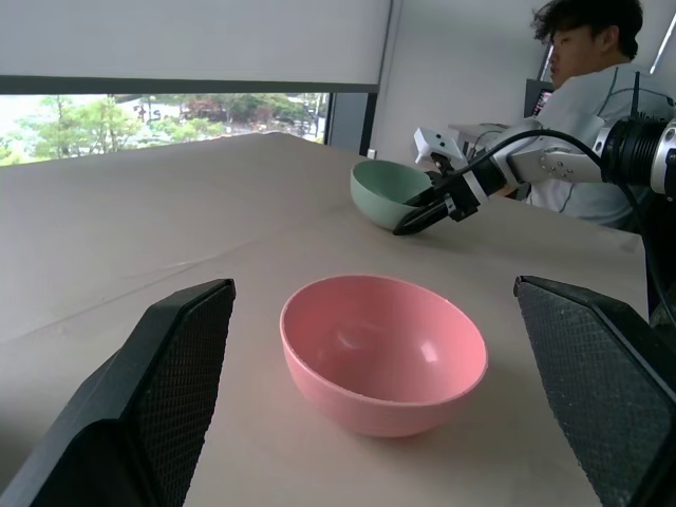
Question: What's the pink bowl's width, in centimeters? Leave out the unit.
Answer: 12.8

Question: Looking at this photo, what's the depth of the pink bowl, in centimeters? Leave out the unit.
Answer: 31.5

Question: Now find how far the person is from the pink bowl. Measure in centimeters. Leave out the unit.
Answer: 93.8

